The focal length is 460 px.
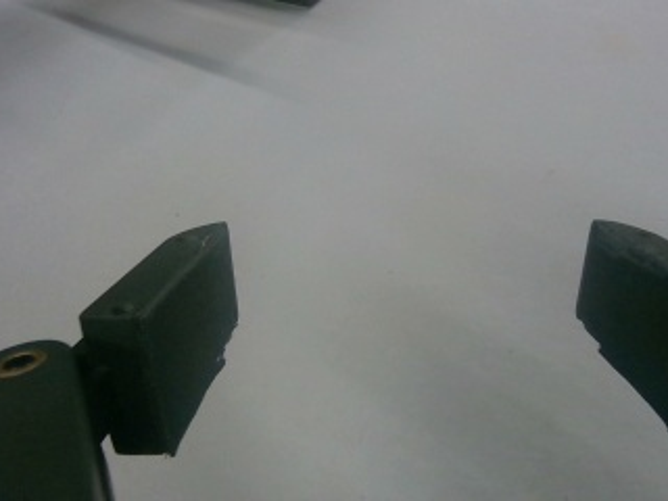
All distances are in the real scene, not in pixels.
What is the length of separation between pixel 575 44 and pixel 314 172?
0.154 meters

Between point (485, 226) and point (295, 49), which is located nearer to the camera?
point (485, 226)

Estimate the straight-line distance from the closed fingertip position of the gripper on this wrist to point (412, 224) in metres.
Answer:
0.085

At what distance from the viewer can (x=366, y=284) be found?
7.18 inches

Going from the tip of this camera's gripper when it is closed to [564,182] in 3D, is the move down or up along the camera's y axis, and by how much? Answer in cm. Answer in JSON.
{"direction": "up", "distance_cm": 3.5}

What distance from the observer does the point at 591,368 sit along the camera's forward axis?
5.65 inches

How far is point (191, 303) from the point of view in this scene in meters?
0.082

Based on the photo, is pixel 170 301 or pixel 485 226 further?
pixel 485 226

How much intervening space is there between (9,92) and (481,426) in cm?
37.6

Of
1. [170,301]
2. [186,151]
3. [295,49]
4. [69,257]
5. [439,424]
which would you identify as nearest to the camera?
[170,301]

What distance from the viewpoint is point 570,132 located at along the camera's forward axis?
19.8 centimetres

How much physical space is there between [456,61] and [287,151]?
0.346 feet

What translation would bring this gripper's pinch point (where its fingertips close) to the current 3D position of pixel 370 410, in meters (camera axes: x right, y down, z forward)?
(-0.006, 0.048, 0.044)

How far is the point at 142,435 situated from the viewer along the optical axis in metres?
0.073

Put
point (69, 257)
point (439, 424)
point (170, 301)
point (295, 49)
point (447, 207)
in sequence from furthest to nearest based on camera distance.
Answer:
1. point (295, 49)
2. point (69, 257)
3. point (447, 207)
4. point (439, 424)
5. point (170, 301)

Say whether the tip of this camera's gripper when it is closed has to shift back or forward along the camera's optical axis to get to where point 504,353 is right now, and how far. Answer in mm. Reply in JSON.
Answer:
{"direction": "forward", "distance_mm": 42}

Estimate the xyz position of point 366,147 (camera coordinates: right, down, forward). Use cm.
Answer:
(1.6, -5.1, 22.4)

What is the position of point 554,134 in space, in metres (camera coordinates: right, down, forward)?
(0.101, -0.053, 0.199)

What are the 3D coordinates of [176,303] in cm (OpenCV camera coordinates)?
(-2.6, 0.9, 7.8)

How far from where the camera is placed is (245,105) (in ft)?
0.874

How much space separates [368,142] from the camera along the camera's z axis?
8.88 inches

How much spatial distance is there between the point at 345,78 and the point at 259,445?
196 millimetres

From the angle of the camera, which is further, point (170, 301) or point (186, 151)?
point (186, 151)

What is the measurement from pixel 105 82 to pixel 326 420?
0.278 metres

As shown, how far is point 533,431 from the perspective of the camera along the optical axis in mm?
138

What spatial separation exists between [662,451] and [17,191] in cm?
32.5

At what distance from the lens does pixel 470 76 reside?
0.768 ft
